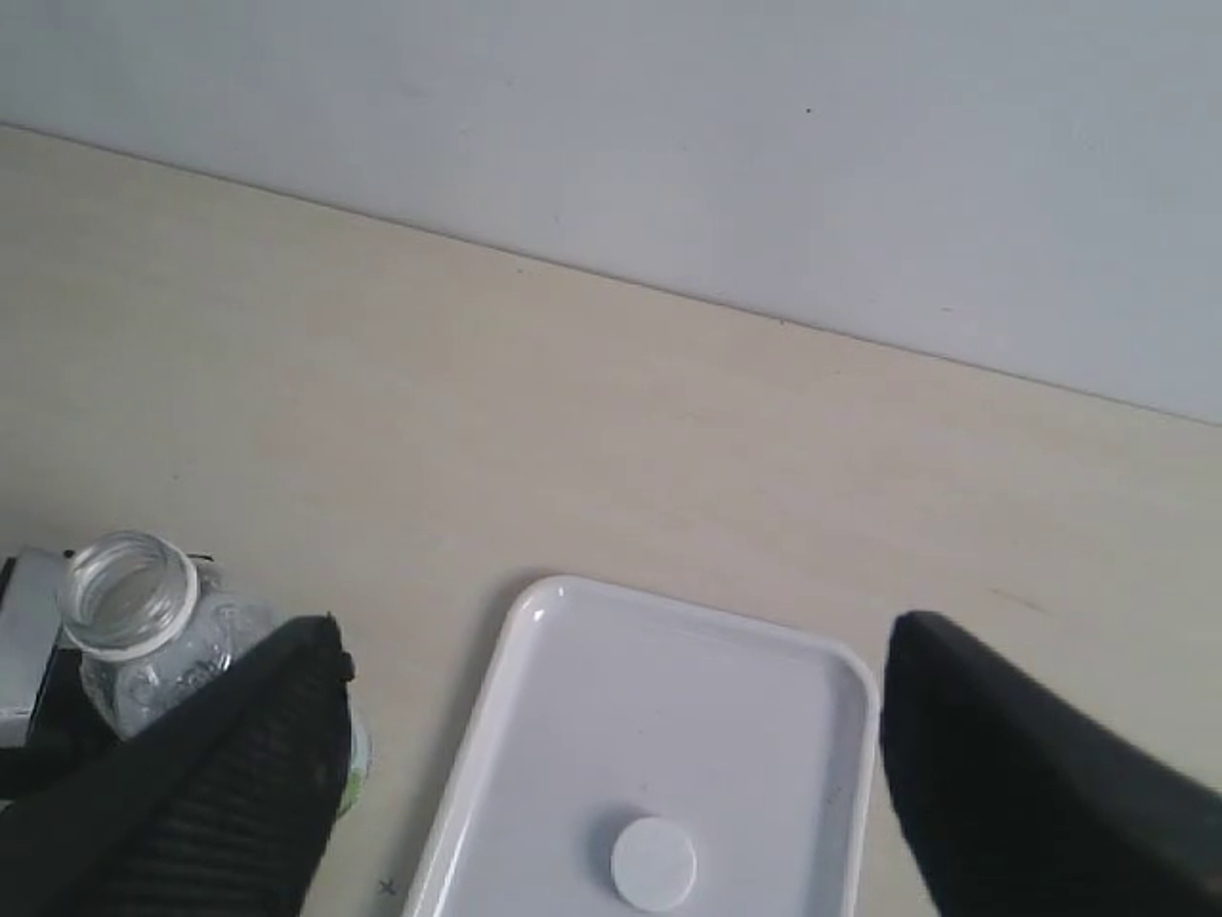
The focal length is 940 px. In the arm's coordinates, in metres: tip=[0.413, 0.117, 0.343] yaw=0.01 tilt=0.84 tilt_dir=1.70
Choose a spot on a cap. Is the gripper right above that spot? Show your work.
Cap: at (653, 866)
Spot straight below the gripper: (692, 854)
Offset right in the picture ~ -0.018 m
Offset up in the picture ~ -0.006 m
Picture right, in the arm's axes = (cos(yaw), sin(yaw)) = (cos(0.01), sin(0.01)) = (1.000, 0.010)
Picture up, in the arm's axes = (-sin(yaw), cos(yaw)) = (-0.010, 1.000)
Move = offset right * picture right + offset up * picture up = -0.018 * (1.000, 0.010) + (-0.006) * (-0.010, 1.000) = (-0.018, -0.006) m
New position = tip + move = (0.413, 0.117) + (-0.018, -0.006) = (0.395, 0.111) m
Length of the move = sqrt((-0.018)**2 + (-0.006)**2) = 0.019 m
Lined up (within 0.02 m)? 0.019 < 0.02, so yes
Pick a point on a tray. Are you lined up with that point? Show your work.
Tray: at (726, 698)
Spot straight below the gripper: (692, 854)
Offset right in the picture ~ 0.020 m
Offset up in the picture ~ 0.073 m
Picture right, in the arm's axes = (cos(yaw), sin(yaw)) = (cos(0.01), sin(0.01)) = (1.000, 0.010)
Picture up, in the arm's axes = (-sin(yaw), cos(yaw)) = (-0.010, 1.000)
Move = offset right * picture right + offset up * picture up = 0.020 * (1.000, 0.010) + 0.073 * (-0.010, 1.000) = (0.019, 0.073) m
New position = tip + move = (0.413, 0.117) + (0.019, 0.073) = (0.432, 0.190) m
Length of the move = sqrt(0.019**2 + 0.073**2) = 0.075 m
Lined up (within 0.02 m)? 0.075 >= 0.02, so no
